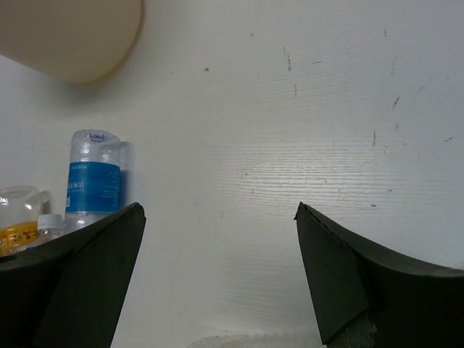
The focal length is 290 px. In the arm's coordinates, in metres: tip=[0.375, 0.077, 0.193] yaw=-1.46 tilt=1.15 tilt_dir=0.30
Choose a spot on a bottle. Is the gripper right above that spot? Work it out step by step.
Bottle: pixel (94, 180)
Spot straight below the gripper: (288, 226)
Error right in the picture ~ -0.231 m
Error up in the picture ~ 0.057 m
Picture right, in the arm's axes = (cos(yaw), sin(yaw)) = (cos(-1.46), sin(-1.46)) = (0.111, -0.994)
Picture up, in the arm's axes = (-sin(yaw), cos(yaw)) = (0.994, 0.111)
Move = error right * picture right + error up * picture up = -0.231 * (0.111, -0.994) + 0.057 * (0.994, 0.111) = (0.031, 0.236) m
Target = tip + move = (0.375, 0.077) + (0.031, 0.236) = (0.406, 0.313) m
Length of the move = sqrt(0.031**2 + 0.236**2) = 0.238 m
Lined up (within 0.02 m)? 0.238 >= 0.02, so no
